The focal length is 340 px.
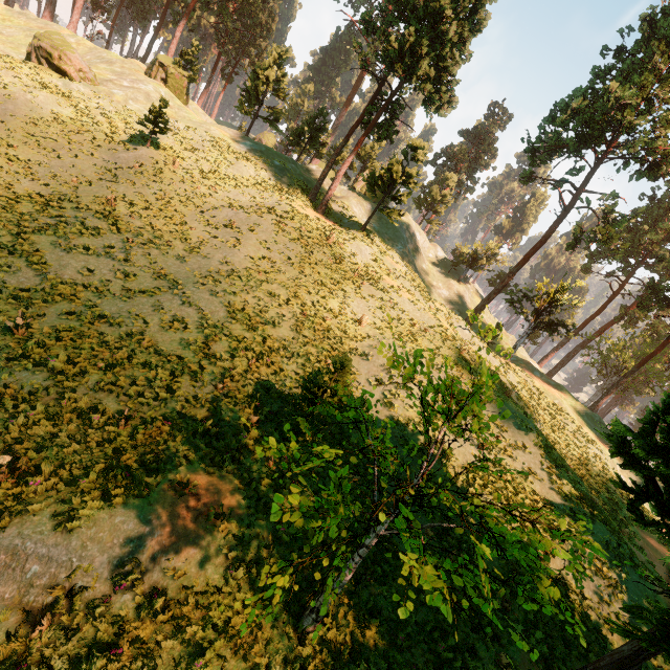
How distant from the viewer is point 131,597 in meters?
7.09

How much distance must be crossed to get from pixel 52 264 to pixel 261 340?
9460 millimetres

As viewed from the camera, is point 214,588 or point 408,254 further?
point 408,254

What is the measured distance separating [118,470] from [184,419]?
2625mm

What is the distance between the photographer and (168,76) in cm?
3719

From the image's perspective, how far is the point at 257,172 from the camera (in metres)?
31.7

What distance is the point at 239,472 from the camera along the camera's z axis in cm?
997

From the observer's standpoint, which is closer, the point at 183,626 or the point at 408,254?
the point at 183,626

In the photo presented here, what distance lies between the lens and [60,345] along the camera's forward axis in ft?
37.4

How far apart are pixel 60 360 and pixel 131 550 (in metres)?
6.44

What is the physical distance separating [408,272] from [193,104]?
44.5 metres

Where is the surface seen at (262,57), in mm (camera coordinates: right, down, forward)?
(-12841, -49055, 59125)

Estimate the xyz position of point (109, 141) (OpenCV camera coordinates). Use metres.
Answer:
(-16.54, -14.16, 24.56)

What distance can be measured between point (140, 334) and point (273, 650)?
10958 mm

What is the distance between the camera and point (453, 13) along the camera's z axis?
25.0m

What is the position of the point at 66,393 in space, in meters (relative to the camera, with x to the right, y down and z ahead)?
(-7.97, 1.72, 9.94)

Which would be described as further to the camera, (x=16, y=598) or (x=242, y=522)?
(x=242, y=522)

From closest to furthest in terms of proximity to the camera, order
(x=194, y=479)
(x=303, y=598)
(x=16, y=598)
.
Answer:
(x=16, y=598)
(x=303, y=598)
(x=194, y=479)

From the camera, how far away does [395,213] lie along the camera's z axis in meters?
28.3

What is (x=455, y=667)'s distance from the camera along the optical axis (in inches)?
324

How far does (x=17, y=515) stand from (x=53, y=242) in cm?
1311

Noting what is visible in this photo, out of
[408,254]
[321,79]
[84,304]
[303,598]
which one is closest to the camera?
[303,598]

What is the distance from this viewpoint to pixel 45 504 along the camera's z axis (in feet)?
23.6
